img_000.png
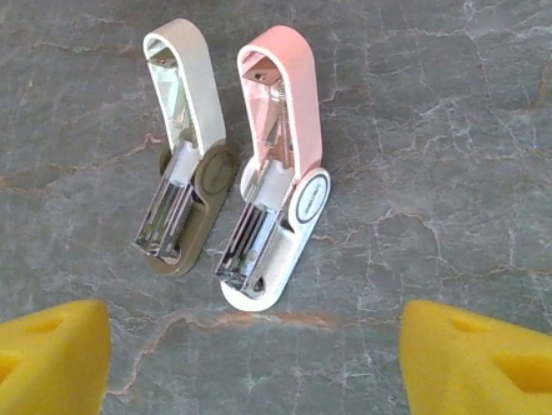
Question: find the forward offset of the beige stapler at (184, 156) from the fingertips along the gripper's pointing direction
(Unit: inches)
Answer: 4.9 inches

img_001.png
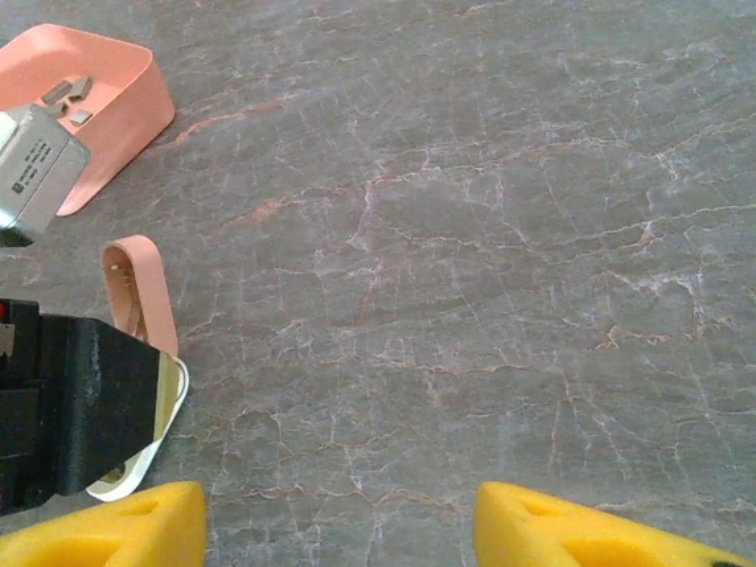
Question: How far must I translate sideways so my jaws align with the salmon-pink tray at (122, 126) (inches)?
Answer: Left: 5.7 inches

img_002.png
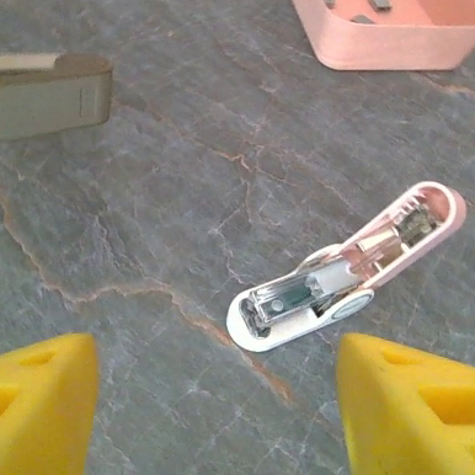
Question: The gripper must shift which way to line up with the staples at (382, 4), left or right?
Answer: Right

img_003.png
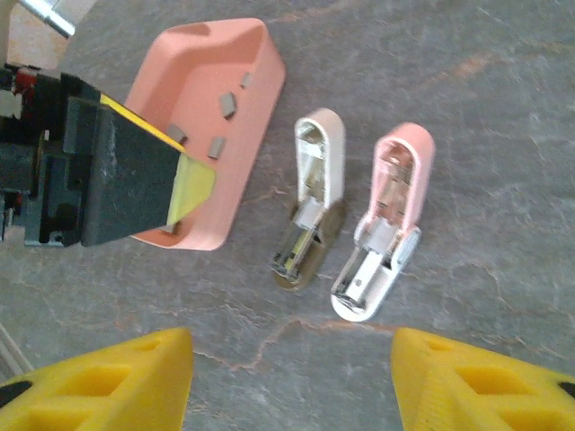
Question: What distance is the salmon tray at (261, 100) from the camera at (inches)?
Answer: 10.4 inches

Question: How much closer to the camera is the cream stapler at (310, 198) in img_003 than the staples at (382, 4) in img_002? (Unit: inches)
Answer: 7.1 inches

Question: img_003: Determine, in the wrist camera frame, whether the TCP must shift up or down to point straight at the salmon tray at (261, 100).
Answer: Up

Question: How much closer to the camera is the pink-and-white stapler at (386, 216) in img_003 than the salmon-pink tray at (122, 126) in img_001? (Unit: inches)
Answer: 5.9 inches

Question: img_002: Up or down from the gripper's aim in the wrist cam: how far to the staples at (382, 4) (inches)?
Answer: Up: 1.0 inches

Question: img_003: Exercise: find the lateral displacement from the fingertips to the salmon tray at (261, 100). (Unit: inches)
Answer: Left: 0.9 inches

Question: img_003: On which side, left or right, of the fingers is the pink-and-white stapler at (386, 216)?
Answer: Right

